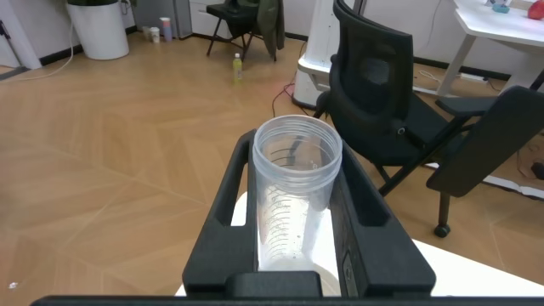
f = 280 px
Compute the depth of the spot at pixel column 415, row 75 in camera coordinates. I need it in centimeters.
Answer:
About 250.0 centimeters from the camera.
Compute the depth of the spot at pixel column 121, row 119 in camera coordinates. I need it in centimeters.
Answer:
About 165.4 centimeters from the camera.
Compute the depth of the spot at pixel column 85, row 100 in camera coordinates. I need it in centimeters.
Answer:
About 177.9 centimeters from the camera.
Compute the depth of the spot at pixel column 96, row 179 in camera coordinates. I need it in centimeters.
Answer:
About 127.2 centimeters from the camera.
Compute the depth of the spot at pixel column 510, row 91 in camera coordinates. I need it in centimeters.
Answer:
About 60.2 centimeters from the camera.
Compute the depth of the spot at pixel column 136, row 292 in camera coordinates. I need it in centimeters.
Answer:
About 89.9 centimeters from the camera.
